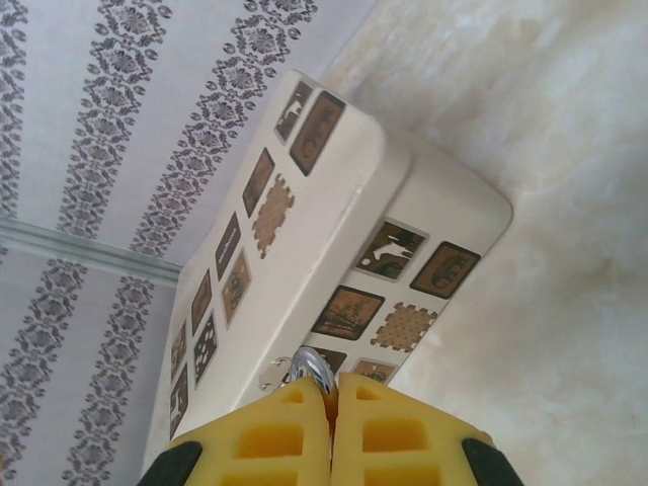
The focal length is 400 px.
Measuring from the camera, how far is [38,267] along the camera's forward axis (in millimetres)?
758

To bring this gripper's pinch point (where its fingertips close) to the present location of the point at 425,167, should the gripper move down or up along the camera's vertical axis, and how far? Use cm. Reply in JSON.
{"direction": "up", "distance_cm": 6.7}

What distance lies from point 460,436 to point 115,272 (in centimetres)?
89.8

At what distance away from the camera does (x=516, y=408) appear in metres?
0.161

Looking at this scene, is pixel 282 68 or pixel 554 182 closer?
pixel 554 182

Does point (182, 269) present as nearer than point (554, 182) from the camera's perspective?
No

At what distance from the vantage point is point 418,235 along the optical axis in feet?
0.574

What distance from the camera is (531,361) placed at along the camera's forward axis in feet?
0.531

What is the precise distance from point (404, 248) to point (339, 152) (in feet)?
0.167

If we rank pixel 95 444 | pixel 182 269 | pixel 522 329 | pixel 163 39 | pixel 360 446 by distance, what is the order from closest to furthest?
pixel 360 446 < pixel 522 329 < pixel 163 39 < pixel 95 444 < pixel 182 269

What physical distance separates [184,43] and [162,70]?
0.172 feet

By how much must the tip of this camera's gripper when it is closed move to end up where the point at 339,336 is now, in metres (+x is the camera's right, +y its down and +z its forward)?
(0.007, 0.008, 0.101)

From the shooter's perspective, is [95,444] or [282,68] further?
[95,444]

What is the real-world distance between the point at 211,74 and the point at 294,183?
0.378m

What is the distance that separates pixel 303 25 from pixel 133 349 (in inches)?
26.20

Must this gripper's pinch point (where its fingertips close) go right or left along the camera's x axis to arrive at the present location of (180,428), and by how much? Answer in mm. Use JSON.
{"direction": "left", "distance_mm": 92}

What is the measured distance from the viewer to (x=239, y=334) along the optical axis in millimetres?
210

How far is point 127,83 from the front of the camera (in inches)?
20.30

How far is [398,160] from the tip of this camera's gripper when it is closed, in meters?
0.095

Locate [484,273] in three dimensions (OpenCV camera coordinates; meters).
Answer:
(0.078, 0.013, 0.194)

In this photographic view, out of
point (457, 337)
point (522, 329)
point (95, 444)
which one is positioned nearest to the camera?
point (522, 329)

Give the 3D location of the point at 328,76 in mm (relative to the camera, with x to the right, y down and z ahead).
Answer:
(5, -190, 442)

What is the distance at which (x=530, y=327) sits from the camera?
166 millimetres

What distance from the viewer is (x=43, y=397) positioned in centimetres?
67.1

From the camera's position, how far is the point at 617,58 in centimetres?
16.9

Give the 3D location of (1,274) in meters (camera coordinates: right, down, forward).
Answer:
(-0.589, 0.050, 0.718)

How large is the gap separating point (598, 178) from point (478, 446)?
14.4 cm
